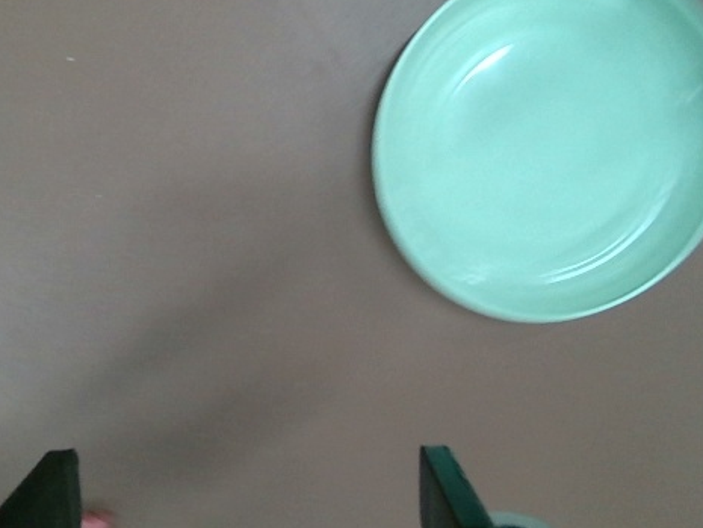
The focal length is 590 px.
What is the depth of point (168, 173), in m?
0.350
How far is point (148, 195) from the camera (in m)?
0.353
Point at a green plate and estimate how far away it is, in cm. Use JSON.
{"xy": [560, 132], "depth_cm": 33.8}
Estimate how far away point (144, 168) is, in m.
0.350
